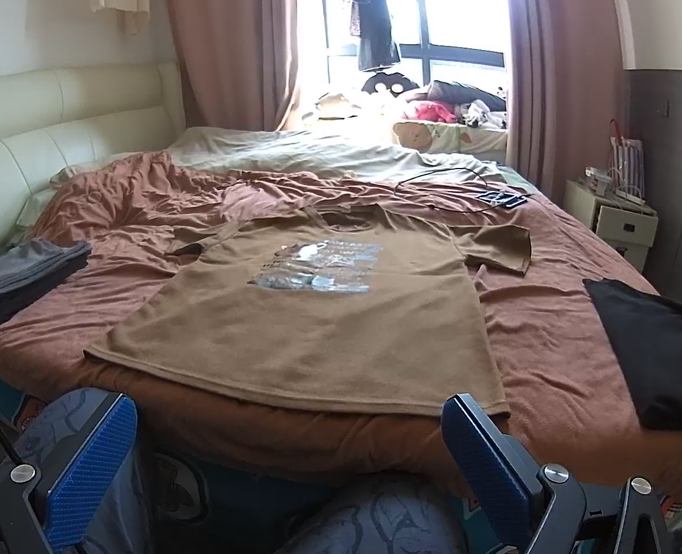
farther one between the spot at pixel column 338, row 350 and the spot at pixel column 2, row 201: The spot at pixel column 2, row 201.
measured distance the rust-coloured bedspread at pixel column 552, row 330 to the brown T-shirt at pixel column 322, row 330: 32.5 centimeters.
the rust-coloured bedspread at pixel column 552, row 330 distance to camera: 47.5 centimeters.
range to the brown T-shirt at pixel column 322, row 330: 48.2 centimeters.
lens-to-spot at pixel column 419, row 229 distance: 86.8 centimeters.
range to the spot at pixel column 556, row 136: 163.3 centimeters.
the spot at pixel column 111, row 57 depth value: 141.8 centimeters.
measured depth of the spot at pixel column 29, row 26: 86.4 centimeters.
